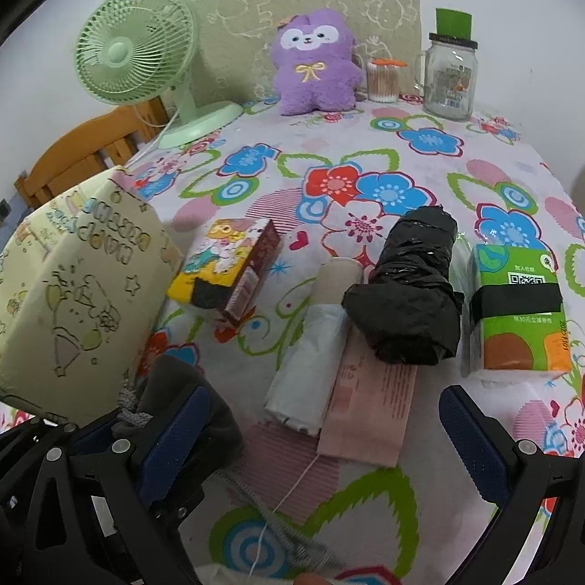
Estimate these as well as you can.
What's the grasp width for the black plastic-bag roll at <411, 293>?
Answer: 48 millimeters
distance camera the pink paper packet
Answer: 128 millimeters
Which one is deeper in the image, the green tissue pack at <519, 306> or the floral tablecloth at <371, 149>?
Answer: the floral tablecloth
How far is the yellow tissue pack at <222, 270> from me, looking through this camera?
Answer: 164 millimeters
